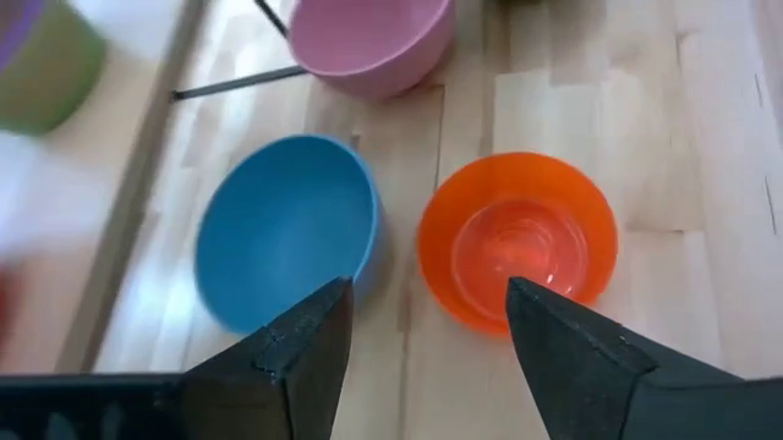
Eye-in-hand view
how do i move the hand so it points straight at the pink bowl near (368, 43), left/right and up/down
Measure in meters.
Left: 0.037 m; up: 0.089 m

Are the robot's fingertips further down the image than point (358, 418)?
No

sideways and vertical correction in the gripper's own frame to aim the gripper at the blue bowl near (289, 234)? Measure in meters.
Left: 0.102 m; down: 0.070 m

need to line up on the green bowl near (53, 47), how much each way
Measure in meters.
Left: 0.233 m; up: 0.077 m

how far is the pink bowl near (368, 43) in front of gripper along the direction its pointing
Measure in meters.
Approximately 0.322 m

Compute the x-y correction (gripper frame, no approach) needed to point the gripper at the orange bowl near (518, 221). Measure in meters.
Right: 0.078 m; down: 0.040 m

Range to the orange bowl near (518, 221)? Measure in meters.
Approximately 0.285 m

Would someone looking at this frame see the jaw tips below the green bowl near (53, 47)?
Yes

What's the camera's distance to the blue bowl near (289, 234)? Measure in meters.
Approximately 0.342 m

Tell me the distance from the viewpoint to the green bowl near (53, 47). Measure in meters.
Approximately 0.255 m

